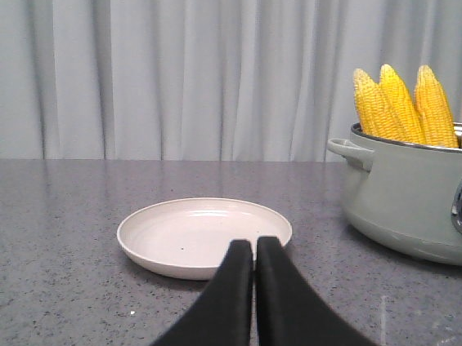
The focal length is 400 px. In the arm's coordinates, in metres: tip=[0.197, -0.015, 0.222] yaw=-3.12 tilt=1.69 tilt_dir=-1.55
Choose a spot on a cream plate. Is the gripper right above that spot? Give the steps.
Cream plate: pixel (205, 233)
Going straight down, the gripper lands: below the image
Offset right in the image ~ -0.045 m
Offset up in the image ~ 0.348 m
Image right, in the arm's axes = (cos(yaw), sin(yaw)) = (cos(-3.12), sin(-3.12)) = (-1.000, -0.022)
Image up, in the arm's axes = (-sin(yaw), cos(yaw)) = (0.022, -1.000)
Move = offset right * image right + offset up * image up = -0.045 * (-1.000, -0.022) + 0.348 * (0.022, -1.000) = (0.053, -0.347) m
Target = tip + move = (0.197, -0.015) + (0.053, -0.347) = (0.250, -0.362) m
Distance to move = sqrt(0.053**2 + (-0.347)**2) = 0.351 m
Lined up (within 0.02 m)? 0.351 >= 0.02, so no
